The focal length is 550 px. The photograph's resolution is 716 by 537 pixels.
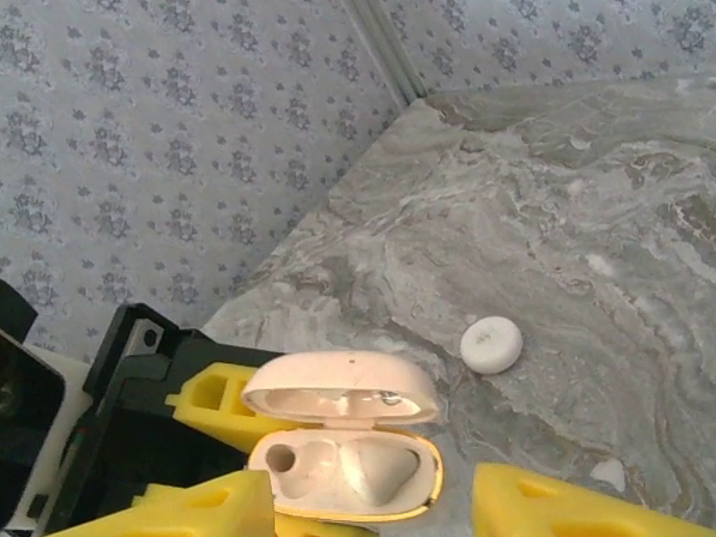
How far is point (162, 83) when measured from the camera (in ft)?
2.252

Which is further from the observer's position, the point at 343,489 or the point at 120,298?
the point at 120,298

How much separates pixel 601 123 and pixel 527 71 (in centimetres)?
18.9

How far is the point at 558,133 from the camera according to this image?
605 millimetres

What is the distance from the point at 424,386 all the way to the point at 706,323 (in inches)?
12.53

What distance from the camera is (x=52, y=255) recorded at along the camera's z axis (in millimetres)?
646

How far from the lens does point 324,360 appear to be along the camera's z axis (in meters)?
0.140

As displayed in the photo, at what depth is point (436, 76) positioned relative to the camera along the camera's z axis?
0.856 m

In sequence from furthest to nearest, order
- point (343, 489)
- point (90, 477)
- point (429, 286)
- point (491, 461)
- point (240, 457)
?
point (429, 286)
point (491, 461)
point (240, 457)
point (90, 477)
point (343, 489)

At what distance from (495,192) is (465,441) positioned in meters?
0.290

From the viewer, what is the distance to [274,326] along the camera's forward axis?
0.628 m

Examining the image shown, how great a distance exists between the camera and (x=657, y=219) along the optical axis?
1.466 ft

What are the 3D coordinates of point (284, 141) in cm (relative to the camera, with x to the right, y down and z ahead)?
(-10.6, -18.2, 80.1)

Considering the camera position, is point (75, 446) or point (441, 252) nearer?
point (75, 446)

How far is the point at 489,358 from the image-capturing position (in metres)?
0.417

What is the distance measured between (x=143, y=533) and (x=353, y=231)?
2.030 ft

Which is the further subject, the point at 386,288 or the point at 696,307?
the point at 386,288

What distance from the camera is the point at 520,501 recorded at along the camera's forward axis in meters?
0.074

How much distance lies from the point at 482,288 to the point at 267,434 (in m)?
0.369

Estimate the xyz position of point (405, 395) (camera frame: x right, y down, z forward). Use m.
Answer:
(0.011, 0.030, 0.131)

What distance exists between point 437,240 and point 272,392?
17.86 inches

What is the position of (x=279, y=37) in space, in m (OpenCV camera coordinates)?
(-0.108, -0.319, 0.768)

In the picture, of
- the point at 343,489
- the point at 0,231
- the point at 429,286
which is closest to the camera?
the point at 343,489
